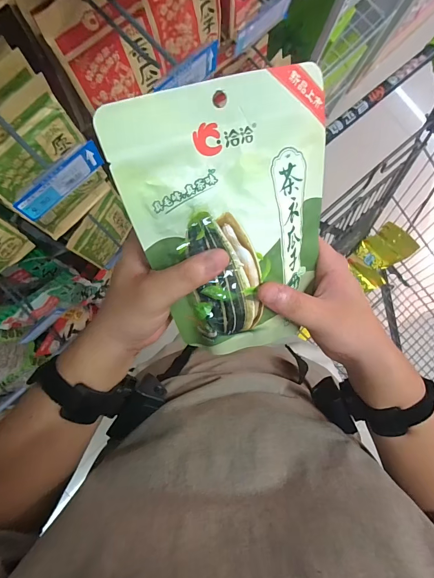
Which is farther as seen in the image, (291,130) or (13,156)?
(13,156)

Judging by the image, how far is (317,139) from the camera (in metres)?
0.235

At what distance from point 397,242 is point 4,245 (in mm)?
1031

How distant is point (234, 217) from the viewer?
0.232 m

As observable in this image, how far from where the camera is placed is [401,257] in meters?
1.031

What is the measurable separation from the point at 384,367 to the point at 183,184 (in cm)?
23.1

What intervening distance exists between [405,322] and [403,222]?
1.228ft

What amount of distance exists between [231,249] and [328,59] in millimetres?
1252

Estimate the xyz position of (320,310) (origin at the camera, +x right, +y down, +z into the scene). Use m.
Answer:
(0.083, 0.018, 0.259)

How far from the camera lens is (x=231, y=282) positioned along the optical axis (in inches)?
10.06

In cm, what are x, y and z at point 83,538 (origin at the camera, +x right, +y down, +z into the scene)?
(-9.3, 17.4, 22.3)

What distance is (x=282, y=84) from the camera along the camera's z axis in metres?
0.212

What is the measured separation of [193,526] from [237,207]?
0.753 ft

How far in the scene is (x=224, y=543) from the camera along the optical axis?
21.4 centimetres

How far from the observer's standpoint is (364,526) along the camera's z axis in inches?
8.56

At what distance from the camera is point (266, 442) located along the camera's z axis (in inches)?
12.09

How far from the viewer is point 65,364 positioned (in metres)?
0.287

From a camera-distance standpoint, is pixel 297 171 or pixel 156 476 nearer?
pixel 297 171

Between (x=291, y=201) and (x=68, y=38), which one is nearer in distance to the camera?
(x=291, y=201)

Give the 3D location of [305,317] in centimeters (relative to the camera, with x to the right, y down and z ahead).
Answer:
(7.1, 2.3, 25.7)

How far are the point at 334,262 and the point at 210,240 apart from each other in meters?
0.113

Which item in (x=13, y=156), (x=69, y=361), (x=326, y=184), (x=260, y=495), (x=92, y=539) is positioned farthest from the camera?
(x=326, y=184)

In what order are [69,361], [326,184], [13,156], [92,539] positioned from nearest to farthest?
[92,539]
[69,361]
[13,156]
[326,184]
